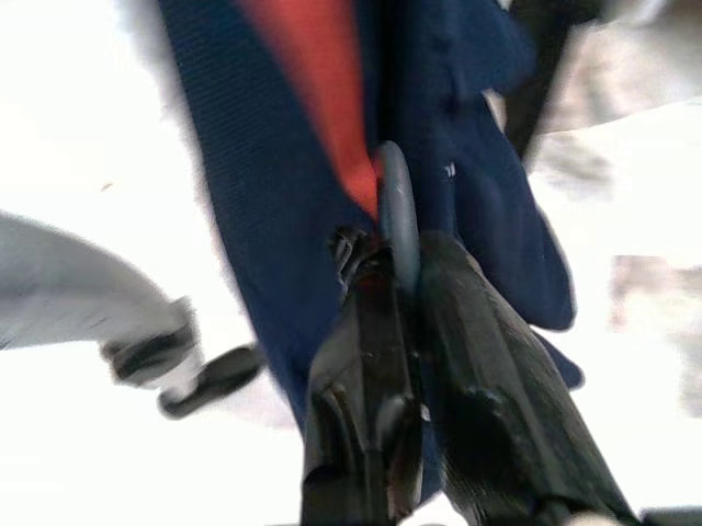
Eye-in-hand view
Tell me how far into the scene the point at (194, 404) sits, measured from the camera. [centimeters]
Roughly 70.3 centimeters.
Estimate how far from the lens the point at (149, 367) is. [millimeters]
Roughly 460 millimeters.
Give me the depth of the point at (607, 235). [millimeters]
Roughly 878 millimeters.
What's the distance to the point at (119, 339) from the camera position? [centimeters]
Roughly 41.0 centimeters.
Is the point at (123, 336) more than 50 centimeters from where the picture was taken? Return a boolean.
False
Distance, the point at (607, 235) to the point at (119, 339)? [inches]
Roughly 34.2 inches.
